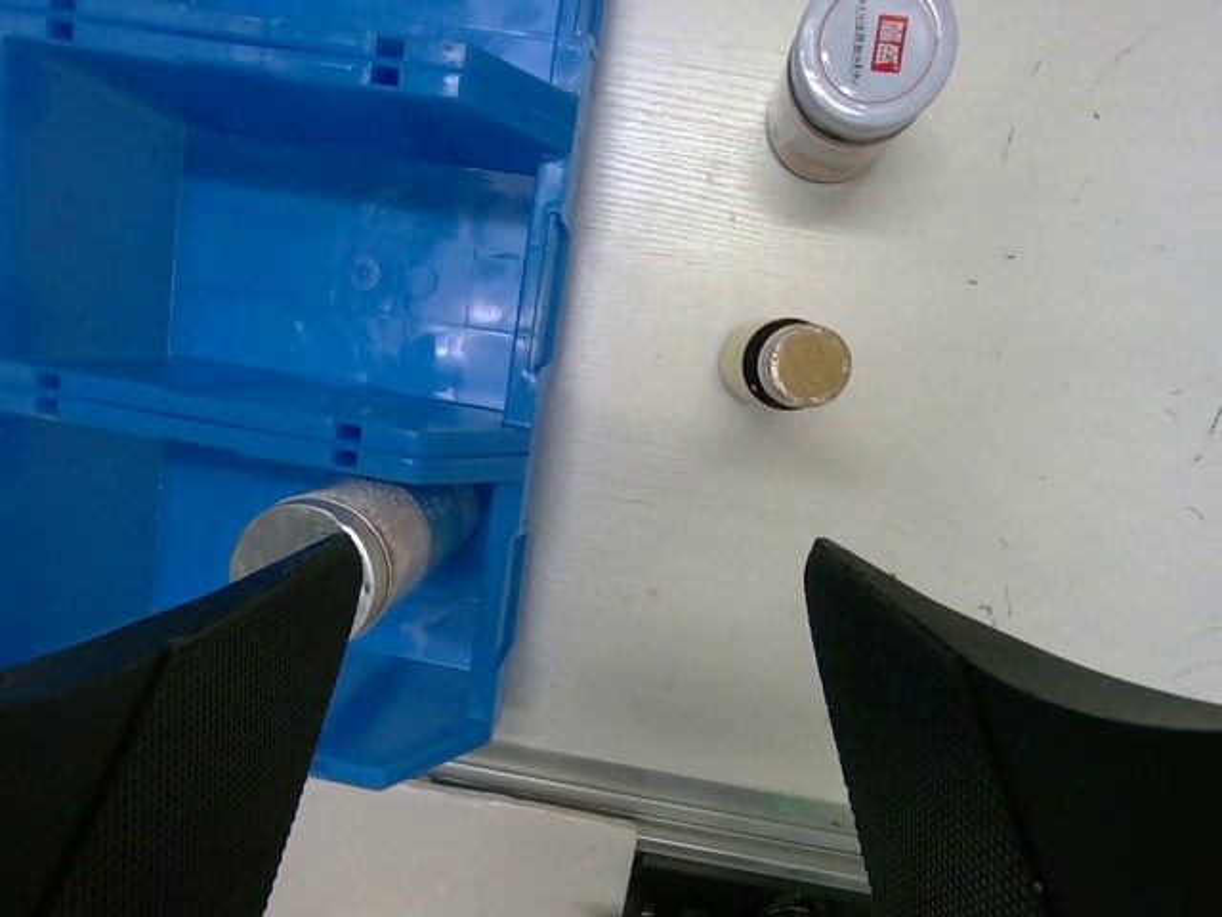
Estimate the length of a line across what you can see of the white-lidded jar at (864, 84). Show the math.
Actual size ≈ 5.6 cm
Edges: (790, 56), (925, 108)
Size in pixels = √((925 - 790)² + (108 - 56)²) = 145 px
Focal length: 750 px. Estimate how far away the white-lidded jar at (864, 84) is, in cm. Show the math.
Depth = focal length × actual size / size in pixels = 750 × 5.6 / 145 = 29.0 cm
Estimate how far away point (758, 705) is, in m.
0.427
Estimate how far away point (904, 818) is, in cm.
9.9
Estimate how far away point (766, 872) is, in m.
0.439
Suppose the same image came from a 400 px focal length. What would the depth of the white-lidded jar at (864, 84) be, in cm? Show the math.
Depth = focal length × actual size / size in pixels = 400 × 5.6 / 145 = 15.4 cm
